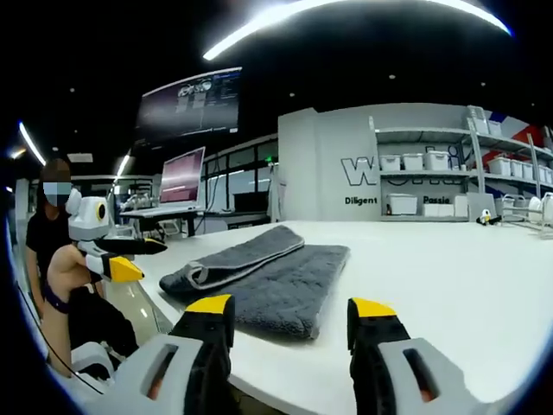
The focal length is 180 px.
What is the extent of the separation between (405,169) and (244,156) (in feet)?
11.956

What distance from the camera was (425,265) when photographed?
27.6cm

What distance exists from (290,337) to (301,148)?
10.129ft

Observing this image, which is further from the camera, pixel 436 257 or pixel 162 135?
pixel 162 135

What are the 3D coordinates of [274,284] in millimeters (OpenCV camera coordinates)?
(-19, 94, 239)

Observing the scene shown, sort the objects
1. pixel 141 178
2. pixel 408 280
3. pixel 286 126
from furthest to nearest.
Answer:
1. pixel 141 178
2. pixel 286 126
3. pixel 408 280

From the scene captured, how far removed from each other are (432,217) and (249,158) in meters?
4.007

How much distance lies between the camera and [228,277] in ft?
0.813

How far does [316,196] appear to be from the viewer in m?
2.884

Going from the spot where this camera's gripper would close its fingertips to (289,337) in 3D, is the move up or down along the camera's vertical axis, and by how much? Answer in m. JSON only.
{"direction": "down", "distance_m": 0.058}

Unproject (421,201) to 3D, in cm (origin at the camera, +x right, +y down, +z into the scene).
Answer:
(203.1, -22.8, 223.9)

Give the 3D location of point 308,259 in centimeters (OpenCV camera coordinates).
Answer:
(4.0, 8.6, 35.8)

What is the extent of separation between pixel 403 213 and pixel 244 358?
8.311 feet

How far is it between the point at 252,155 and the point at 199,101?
147.76 inches

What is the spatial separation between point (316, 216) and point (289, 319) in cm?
280.2

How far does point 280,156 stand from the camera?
3.152 m

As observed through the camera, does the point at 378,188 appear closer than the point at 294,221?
No

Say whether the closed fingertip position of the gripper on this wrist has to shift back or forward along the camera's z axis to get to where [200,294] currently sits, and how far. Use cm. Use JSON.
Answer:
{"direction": "forward", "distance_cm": 8.1}

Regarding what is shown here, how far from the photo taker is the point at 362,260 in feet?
1.193

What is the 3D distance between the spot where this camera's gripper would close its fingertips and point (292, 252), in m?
0.294

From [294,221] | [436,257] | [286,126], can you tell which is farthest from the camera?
[286,126]

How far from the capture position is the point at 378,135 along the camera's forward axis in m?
2.083

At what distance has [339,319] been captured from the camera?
0.169 m

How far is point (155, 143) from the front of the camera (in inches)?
25.34

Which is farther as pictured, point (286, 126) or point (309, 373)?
point (286, 126)

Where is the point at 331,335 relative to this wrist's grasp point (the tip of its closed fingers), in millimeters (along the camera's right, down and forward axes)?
(30, 57, 15)

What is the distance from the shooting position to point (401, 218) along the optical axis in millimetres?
2000
